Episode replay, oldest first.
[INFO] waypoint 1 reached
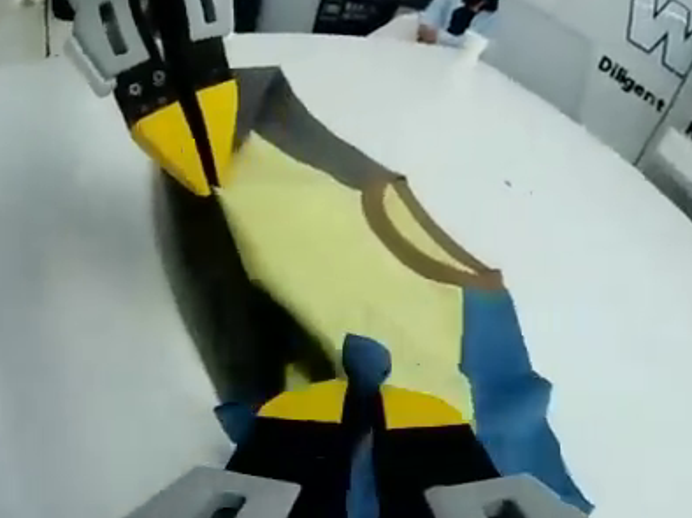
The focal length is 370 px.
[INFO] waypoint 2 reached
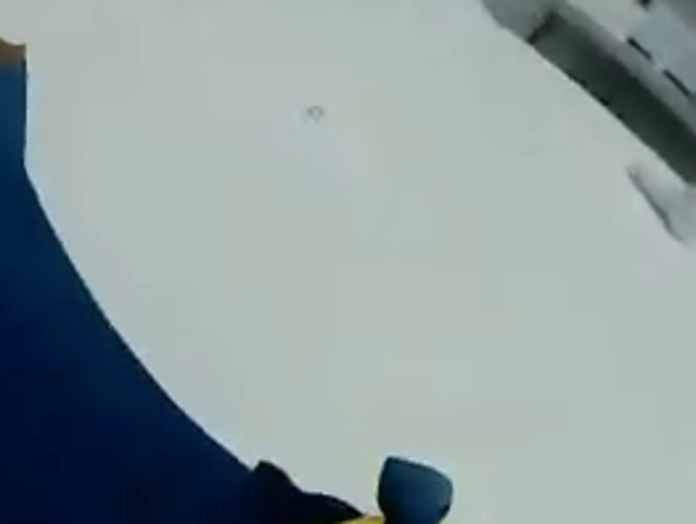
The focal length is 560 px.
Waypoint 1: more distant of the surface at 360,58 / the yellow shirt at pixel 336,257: The surface at 360,58.
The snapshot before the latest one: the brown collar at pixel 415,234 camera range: 28.1cm.
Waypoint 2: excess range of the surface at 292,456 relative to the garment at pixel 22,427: 6.0cm.
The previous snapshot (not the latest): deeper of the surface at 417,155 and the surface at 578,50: The surface at 578,50.
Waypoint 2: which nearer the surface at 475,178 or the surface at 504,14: The surface at 475,178.
